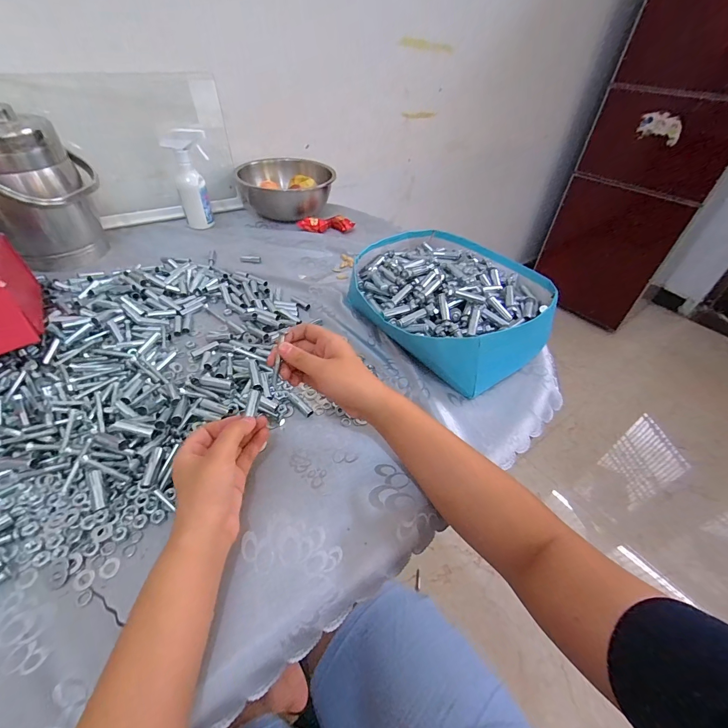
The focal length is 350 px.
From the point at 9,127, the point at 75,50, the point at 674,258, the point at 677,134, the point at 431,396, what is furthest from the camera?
the point at 674,258

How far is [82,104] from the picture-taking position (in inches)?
26.23

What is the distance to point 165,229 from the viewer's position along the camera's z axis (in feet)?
2.517

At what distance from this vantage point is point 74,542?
0.317 m

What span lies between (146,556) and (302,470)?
155 millimetres

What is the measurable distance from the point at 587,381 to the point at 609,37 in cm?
133.5

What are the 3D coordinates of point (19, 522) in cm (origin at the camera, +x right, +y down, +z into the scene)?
(-31.7, 14.6, 32.2)

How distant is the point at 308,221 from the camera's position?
793mm

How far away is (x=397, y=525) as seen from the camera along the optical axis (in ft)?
1.140

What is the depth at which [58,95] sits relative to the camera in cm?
64.4

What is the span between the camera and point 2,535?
1.031ft

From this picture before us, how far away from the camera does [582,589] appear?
275mm

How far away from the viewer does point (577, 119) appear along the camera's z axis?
1.488 m

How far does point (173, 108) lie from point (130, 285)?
448 mm

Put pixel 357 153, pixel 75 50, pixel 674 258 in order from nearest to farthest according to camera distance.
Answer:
pixel 75 50 < pixel 357 153 < pixel 674 258

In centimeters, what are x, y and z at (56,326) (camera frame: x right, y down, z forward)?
(-42.0, -5.1, 47.6)

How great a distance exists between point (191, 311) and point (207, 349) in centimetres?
10.7

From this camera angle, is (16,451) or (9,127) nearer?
(16,451)

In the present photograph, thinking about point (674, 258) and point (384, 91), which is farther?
point (674, 258)

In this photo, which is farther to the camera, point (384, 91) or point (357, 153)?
point (357, 153)

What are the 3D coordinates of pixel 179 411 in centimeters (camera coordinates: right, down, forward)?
(-21.1, 5.4, 39.9)

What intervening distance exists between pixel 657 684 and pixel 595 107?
1.919 meters

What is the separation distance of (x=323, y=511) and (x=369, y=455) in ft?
0.262
